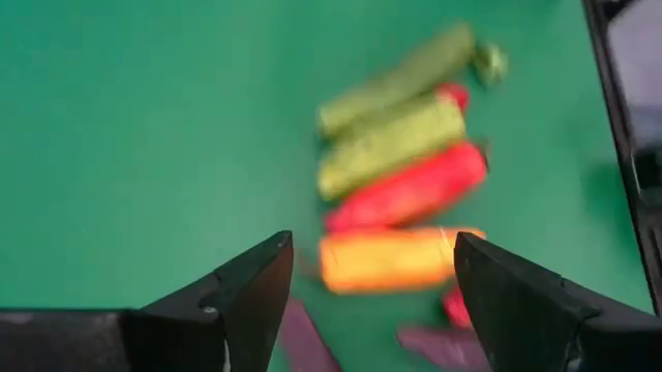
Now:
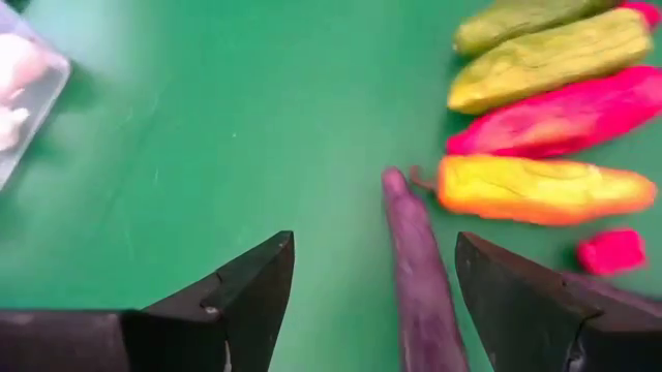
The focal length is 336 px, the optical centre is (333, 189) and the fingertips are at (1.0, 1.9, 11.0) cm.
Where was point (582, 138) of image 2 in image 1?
[428, 208]
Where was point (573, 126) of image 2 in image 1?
[420, 199]
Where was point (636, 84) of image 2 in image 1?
[459, 159]
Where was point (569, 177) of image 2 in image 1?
[423, 241]
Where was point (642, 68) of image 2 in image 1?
[462, 145]
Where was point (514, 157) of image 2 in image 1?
[379, 230]
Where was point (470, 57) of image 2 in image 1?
[332, 138]
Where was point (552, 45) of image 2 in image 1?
[396, 129]
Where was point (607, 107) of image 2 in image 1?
[442, 181]
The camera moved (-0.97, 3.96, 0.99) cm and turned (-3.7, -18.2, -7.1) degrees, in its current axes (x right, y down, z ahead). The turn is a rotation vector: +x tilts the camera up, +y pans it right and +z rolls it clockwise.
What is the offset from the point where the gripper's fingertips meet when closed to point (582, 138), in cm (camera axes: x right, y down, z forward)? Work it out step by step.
Same point in image 1: (428, 208)
Lens distortion: small
Corrected for the turn = (428, 208) rotated by (3.7, 18.2, 7.1) degrees = (556, 208)
Shift in y = 208 - 138 = 70 px
Pixels from centre = 208 - 189 = 19 px
Depth = (focal length · move down - pixels from centre · move ahead) / shift = (336 · 3.96 - 19 · 0.99) / 70 = (1330.56 - 18.81) / 70 = 1311.75 / 70 = 18.7 cm
Right of the camera ≈ 14.0 cm
Down from the camera ≈ -2.9 cm
From the fingertips = (right, down, depth) - fingertips = (14.0, -2.9, 18.7) - (1.0, 1.9, 11.0) = (13.0, -4.8, 7.7) cm
Between the fingers? no
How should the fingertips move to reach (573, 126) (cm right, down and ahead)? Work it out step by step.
Same point in image 1: (420, 199)
Lens distortion: small
Corrected for the turn = (420, 199) rotated by (3.7, 18.2, 7.1) degrees = (548, 197)
Shift in y = 197 - 126 = 71 px
Pixels from centre = 197 - 189 = 8 px
Depth = (focal length · move down - pixels from centre · move ahead) / shift = (336 · 3.96 - 8 · 0.99) / 71 = (1330.56 - 7.92) / 71 = 1322.64 / 71 = 18.6 cm
Right of the camera ≈ 13.4 cm
Down from the camera ≈ -3.6 cm
From the fingertips = (right, down, depth) - fingertips = (13.4, -3.6, 18.6) - (1.0, 1.9, 11.0) = (12.4, -5.5, 7.6) cm
Between the fingers? no
